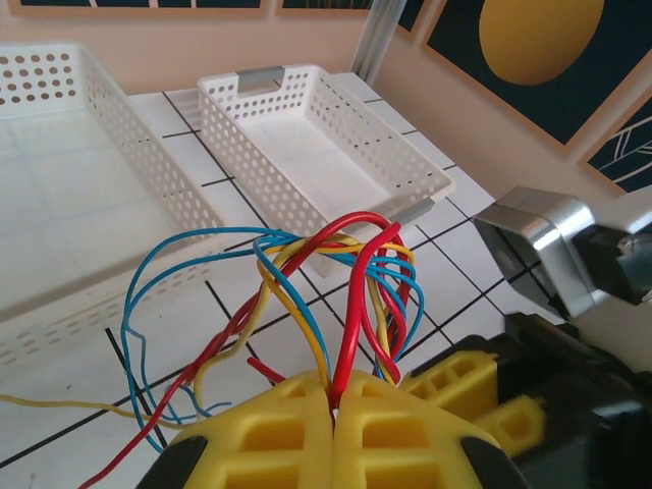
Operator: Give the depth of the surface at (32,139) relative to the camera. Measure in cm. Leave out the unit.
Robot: 45.7
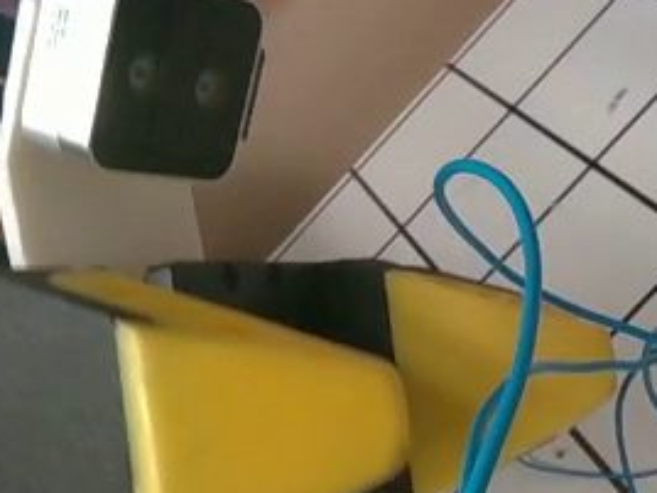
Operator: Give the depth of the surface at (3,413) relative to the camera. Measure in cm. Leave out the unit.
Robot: 14.5
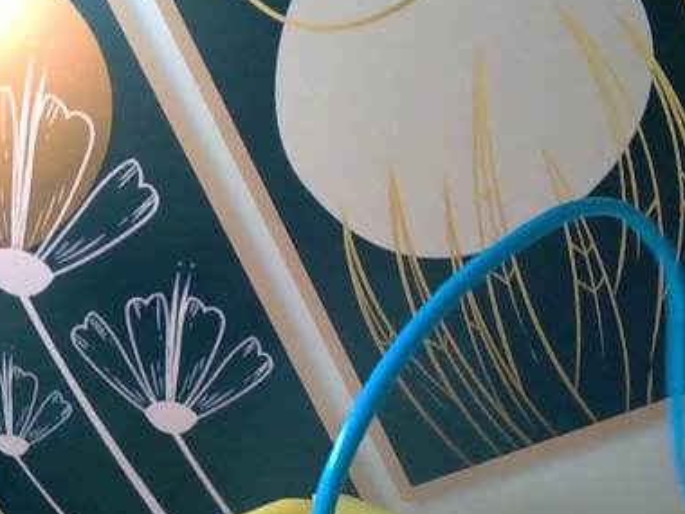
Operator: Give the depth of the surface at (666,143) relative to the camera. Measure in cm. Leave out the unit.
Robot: 50.5
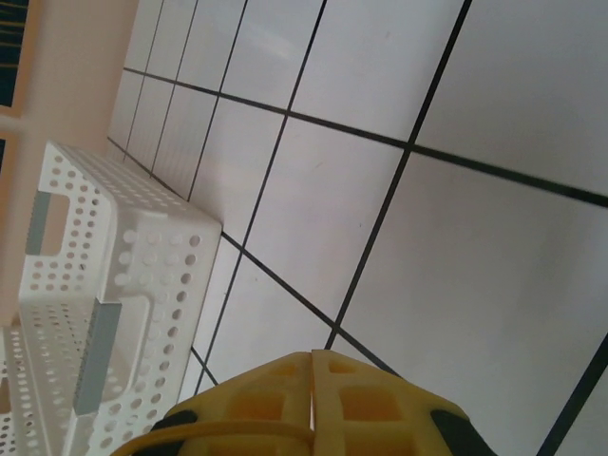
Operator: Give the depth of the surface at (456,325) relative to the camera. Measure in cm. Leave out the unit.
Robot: 15.5
